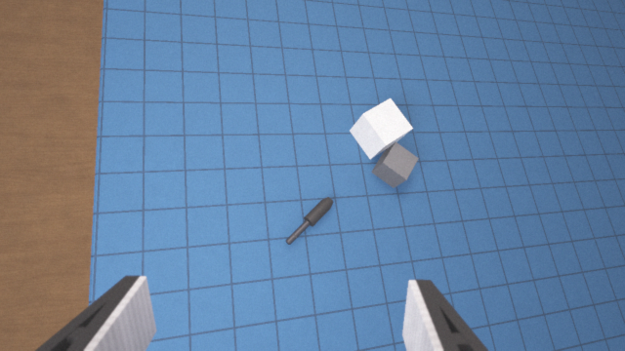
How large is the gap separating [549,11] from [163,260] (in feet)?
2.180

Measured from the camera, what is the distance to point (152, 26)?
1.278ft

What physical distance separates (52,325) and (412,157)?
3.843ft

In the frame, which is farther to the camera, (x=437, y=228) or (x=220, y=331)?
(x=437, y=228)

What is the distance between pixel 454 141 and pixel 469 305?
0.623 feet

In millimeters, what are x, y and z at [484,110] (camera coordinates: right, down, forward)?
(226, -85, 474)

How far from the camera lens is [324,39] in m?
0.444

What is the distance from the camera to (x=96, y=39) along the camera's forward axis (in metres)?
1.353

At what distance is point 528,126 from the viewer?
0.485m

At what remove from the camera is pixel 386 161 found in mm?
374

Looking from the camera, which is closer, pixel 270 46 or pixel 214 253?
pixel 214 253

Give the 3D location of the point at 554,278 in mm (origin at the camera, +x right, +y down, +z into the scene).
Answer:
(279, 119, 417)

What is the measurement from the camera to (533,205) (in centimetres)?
44.4

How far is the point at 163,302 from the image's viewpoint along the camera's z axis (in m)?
0.308

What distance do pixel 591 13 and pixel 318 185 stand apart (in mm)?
586

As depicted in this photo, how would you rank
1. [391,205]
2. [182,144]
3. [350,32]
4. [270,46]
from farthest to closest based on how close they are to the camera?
[350,32]
[270,46]
[391,205]
[182,144]

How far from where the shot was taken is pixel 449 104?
1.513 feet

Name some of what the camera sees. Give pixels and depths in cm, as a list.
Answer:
- block (380,128): 37.4 cm
- plug (312,218): 35.2 cm
